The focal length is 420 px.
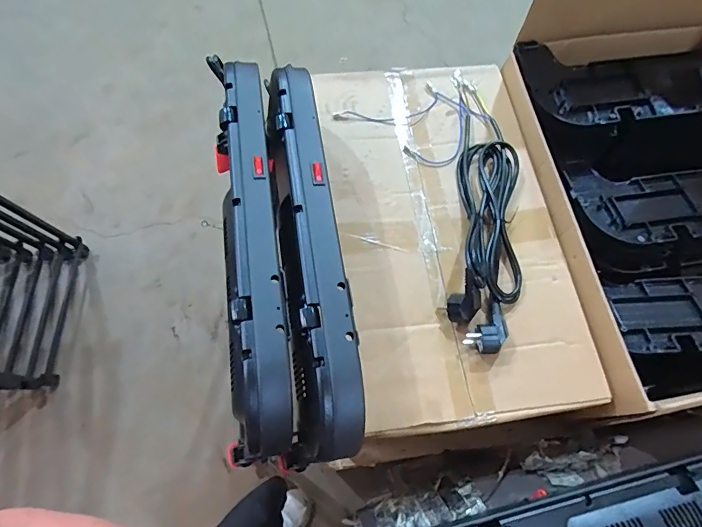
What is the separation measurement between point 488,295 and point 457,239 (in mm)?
90

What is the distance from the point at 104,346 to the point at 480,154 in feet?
4.391

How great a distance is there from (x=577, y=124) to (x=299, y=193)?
45.9 cm

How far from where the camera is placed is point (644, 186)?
25.71 inches

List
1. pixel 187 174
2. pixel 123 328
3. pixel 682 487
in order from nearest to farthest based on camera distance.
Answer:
pixel 682 487, pixel 123 328, pixel 187 174

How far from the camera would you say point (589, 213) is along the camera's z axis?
62.3cm

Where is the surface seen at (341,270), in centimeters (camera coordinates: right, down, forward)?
(-0.9, 0.7, 42.2)

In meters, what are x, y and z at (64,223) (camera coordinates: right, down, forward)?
(-1.056, -0.146, 1.563)

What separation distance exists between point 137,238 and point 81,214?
0.239 metres

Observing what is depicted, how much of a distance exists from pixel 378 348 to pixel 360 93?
1.330 feet

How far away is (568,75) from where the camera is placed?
67.3 cm

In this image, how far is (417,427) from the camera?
0.484 meters

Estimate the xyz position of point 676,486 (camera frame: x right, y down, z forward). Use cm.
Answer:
(38.0, 25.9, 49.4)

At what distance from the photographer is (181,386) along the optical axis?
138.0 centimetres

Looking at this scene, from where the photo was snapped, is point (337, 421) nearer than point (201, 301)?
Yes

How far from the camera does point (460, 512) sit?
511mm

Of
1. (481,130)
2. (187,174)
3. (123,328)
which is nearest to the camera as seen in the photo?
(481,130)

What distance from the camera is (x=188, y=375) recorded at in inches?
54.59

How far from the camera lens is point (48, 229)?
1.409 m

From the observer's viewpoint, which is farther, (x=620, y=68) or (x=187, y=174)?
(x=187, y=174)

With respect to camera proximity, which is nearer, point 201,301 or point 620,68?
point 620,68

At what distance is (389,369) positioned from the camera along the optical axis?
1.686 feet

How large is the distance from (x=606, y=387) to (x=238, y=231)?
0.465 metres
